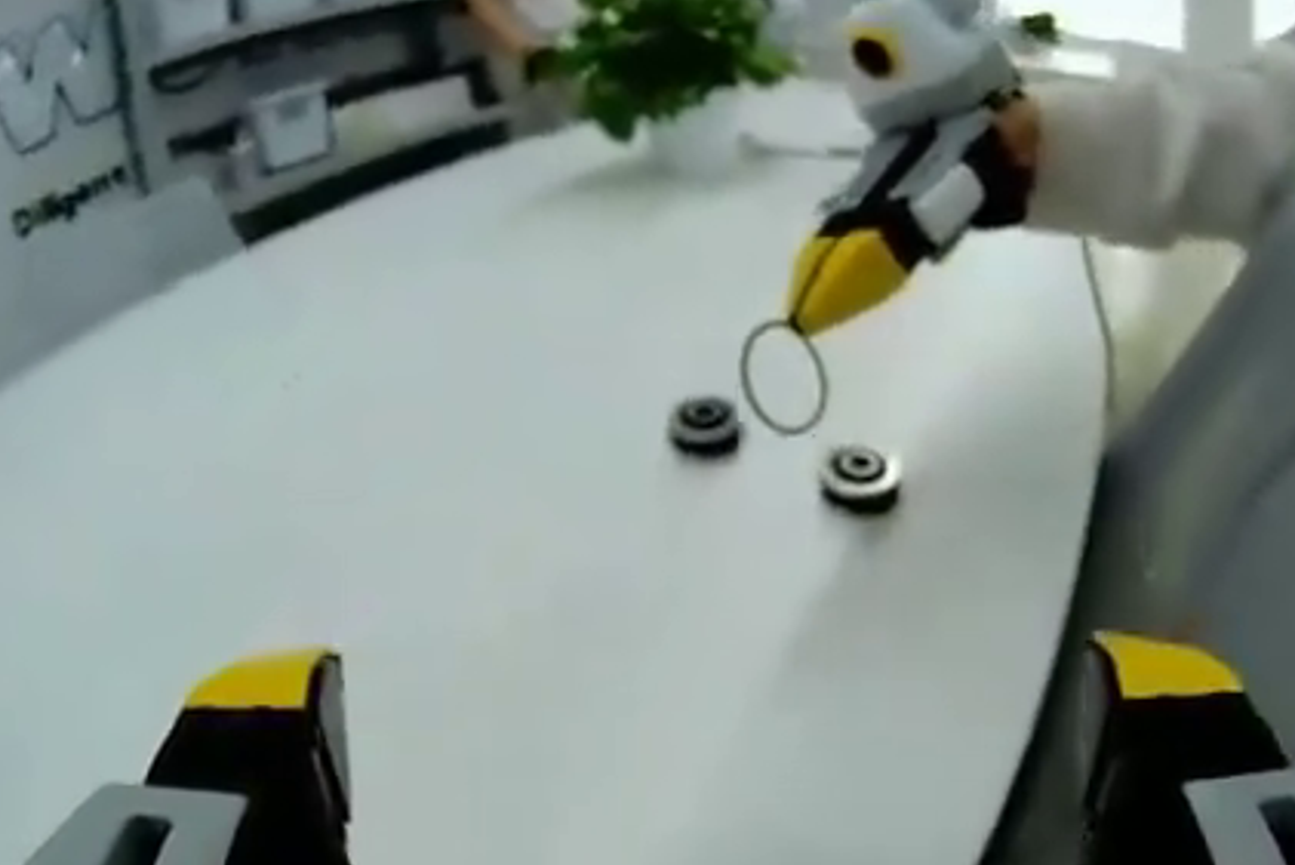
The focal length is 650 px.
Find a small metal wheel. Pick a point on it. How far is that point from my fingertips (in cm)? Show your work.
Where the fingertips would meet: pixel (722, 659), depth ~ 11.6 cm
Small metal wheel: pixel (856, 475), depth ~ 32.6 cm
Forward = object depth - fingertip depth = 32.6 - 11.6 = 21.0 cm
Right of the fingertips ~ 7.5 cm
Down from the fingertips ~ 0.4 cm
Straight-line distance = sqrt(forward**2 + right**2 + down**2) = sqrt(21.0**2 + 7.5**2 + 0.4**2) = 22.3 cm
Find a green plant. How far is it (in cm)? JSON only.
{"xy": [650, 50], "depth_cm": 81.6}
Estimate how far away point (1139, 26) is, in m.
3.704
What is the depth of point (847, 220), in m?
0.289
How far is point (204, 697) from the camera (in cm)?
6.8
